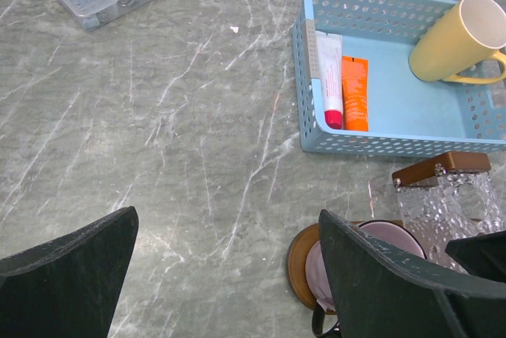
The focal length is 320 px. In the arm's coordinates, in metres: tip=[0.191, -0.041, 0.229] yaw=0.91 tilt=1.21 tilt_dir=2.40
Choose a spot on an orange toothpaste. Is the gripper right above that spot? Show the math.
Orange toothpaste: pixel (354, 64)
Spot straight below the gripper: (190, 252)
Gap right in the image ≈ 0.214 m
Gap up in the image ≈ 0.270 m
Image right, in the arm's axes = (cos(yaw), sin(yaw)) = (cos(0.91), sin(0.91)) = (0.614, 0.790)
Image up, in the arm's axes = (-sin(yaw), cos(yaw)) = (-0.790, 0.614)
Move = gap right × image right + gap up × image up = 0.214 × (0.614, 0.790) + 0.270 × (-0.790, 0.614) = (-0.082, 0.335) m
Goal = tip + move = (0.191, -0.041) + (-0.082, 0.335) = (0.109, 0.294) m
Distance to move = √((-0.082)² + 0.335²) = 0.345 m
Lined up (within 0.02 m)? 0.345 ≥ 0.02, so no
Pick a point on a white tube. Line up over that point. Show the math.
White tube: pixel (328, 40)
Spot straight below the gripper: (190, 252)
Gap right in the image ≈ 0.177 m
Gap up in the image ≈ 0.304 m
Image right, in the arm's axes = (cos(yaw), sin(yaw)) = (cos(0.91), sin(0.91)) = (0.614, 0.790)
Image up, in the arm's axes = (-sin(yaw), cos(yaw)) = (-0.790, 0.614)
Move = gap right × image right + gap up × image up = 0.177 × (0.614, 0.790) + 0.304 × (-0.790, 0.614) = (-0.131, 0.326) m
Goal = tip + move = (0.191, -0.041) + (-0.131, 0.326) = (0.060, 0.285) m
Distance to move = √((-0.131)² + 0.326²) = 0.351 m
Lined up before the move (within 0.02 m)? 0.351 ≥ 0.02, so no
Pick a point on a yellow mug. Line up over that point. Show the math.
Yellow mug: pixel (464, 40)
Spot straight below the gripper: (190, 252)
Gap right in the image ≈ 0.320 m
Gap up in the image ≈ 0.266 m
Image right, in the arm's axes = (cos(yaw), sin(yaw)) = (cos(0.91), sin(0.91)) = (0.614, 0.790)
Image up, in the arm's axes = (-sin(yaw), cos(yaw)) = (-0.790, 0.614)
Move = gap right × image right + gap up × image up = 0.320 × (0.614, 0.790) + 0.266 × (-0.790, 0.614) = (-0.014, 0.416) m
Goal = tip + move = (0.191, -0.041) + (-0.014, 0.416) = (0.177, 0.375) m
Distance to move = √((-0.014)² + 0.416²) = 0.416 m
Lined up before the move (within 0.02 m)? 0.416 ≥ 0.02, so no
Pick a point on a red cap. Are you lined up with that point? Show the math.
Red cap: pixel (332, 114)
Spot straight below the gripper: (190, 252)
Gap right in the image ≈ 0.167 m
Gap up in the image ≈ 0.175 m
Image right, in the arm's axes = (cos(yaw), sin(yaw)) = (cos(0.91), sin(0.91)) = (0.614, 0.790)
Image up, in the arm's axes = (-sin(yaw), cos(yaw)) = (-0.790, 0.614)
Move = gap right × image right + gap up × image up = 0.167 × (0.614, 0.790) + 0.175 × (-0.790, 0.614) = (-0.036, 0.239) m
Goal = tip + move = (0.191, -0.041) + (-0.036, 0.239) = (0.155, 0.198) m
Distance to move = √((-0.036)² + 0.239²) = 0.242 m
Lined up (within 0.02 m)? 0.242 ≥ 0.02, so no
